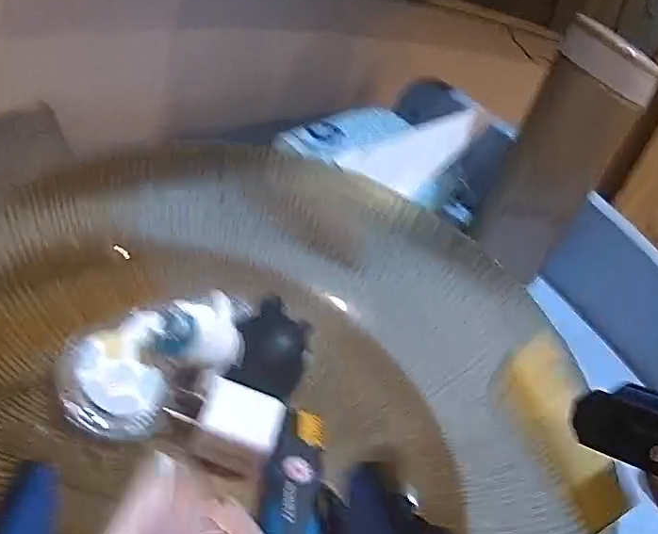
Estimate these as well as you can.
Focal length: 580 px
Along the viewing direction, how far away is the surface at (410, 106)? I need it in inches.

20.2 inches.

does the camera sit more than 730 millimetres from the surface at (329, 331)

Nope.

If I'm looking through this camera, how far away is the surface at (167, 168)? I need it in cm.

25.3 centimetres.

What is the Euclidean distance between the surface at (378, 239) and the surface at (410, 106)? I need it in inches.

9.6 inches.

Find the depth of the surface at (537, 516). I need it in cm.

22.0 centimetres.

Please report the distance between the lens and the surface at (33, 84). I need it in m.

0.301 metres.

